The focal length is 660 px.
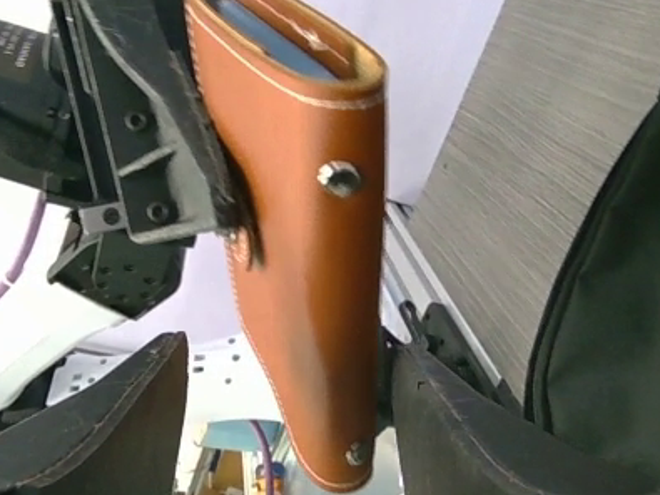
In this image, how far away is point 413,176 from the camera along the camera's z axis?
75.0 cm

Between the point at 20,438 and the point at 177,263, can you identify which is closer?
the point at 20,438

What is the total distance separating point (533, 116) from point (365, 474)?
0.434 m

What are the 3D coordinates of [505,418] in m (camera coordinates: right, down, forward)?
(0.026, 0.025, 0.096)

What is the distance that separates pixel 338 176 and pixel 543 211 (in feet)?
1.340

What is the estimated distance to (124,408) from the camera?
0.095 meters

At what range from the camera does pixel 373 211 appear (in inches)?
4.40

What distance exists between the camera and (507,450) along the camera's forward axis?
83mm

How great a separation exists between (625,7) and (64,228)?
1.287 feet

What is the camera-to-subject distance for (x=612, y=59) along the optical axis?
45.4cm

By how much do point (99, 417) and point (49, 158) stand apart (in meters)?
0.226

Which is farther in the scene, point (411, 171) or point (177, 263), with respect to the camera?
point (411, 171)

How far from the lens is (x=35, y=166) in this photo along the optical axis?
287 millimetres

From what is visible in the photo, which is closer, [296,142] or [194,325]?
[296,142]

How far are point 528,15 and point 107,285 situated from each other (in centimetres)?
43.2

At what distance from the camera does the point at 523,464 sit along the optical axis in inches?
3.03

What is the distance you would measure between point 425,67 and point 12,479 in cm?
67.6

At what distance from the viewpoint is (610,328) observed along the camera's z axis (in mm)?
290

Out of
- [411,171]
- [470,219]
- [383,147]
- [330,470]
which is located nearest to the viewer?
[383,147]

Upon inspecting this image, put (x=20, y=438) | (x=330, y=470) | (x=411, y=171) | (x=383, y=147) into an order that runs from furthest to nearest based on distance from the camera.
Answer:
1. (x=411, y=171)
2. (x=330, y=470)
3. (x=383, y=147)
4. (x=20, y=438)

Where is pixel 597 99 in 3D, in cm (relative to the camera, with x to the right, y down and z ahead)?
(18.3, -10.1, 45.9)

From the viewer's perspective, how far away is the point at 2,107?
0.896ft

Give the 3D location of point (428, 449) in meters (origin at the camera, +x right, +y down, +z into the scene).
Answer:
(0.015, 0.031, 0.101)
